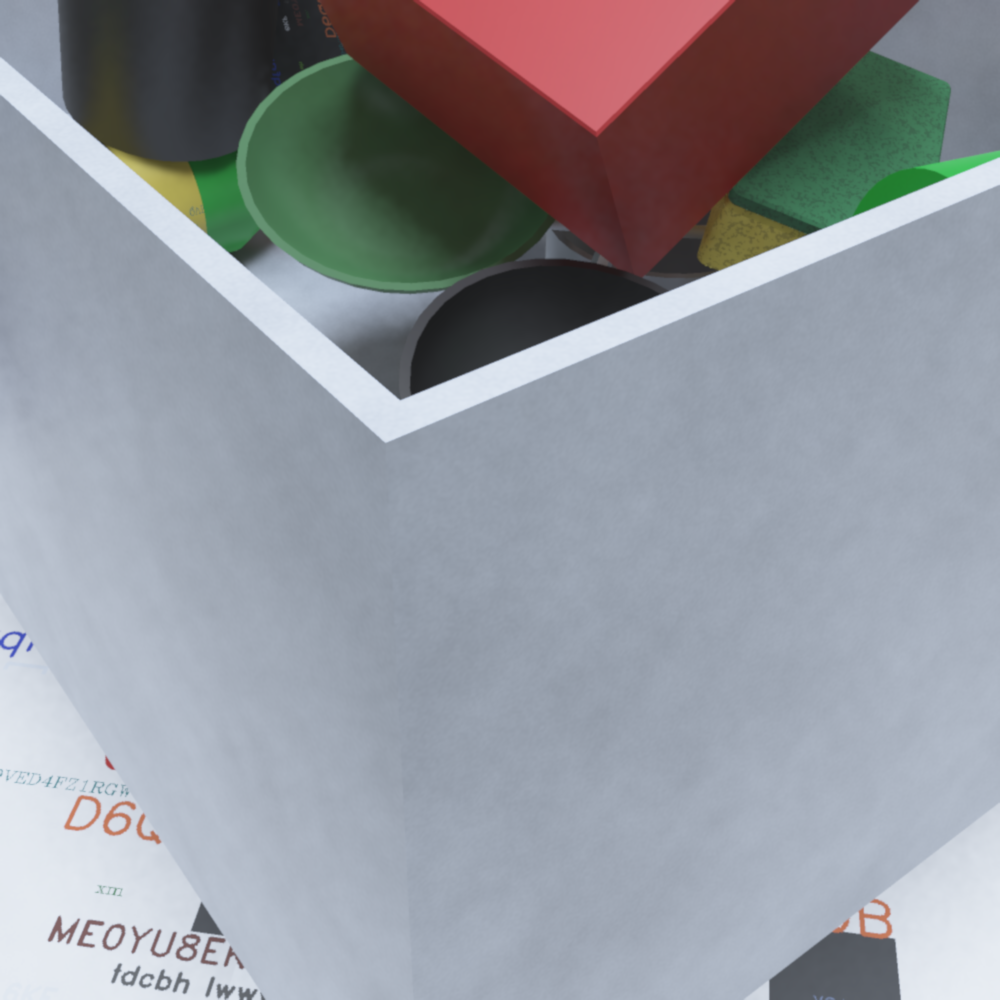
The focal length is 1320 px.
- I need to know if the bowl @ (375, 187) is closer than 20 centimeters to the camera.
- No
- the surface at (731, 52) vs the surface at (203, 676), which is further away
- The surface at (731, 52)
- Range to the surface at (920, 159)? Roughly is fine.
- 45 centimeters
- Which is the more distant of the surface at (860, 115) and the surface at (670, 650)?
- The surface at (860, 115)
- Give an estimate of the distance between the surface at (411, 869) and the bowl @ (375, 187). Roughly is fine.
- 32 centimeters
- What's the depth of the surface at (411, 869) in this frame? Roughly is fine.
- 20 centimeters
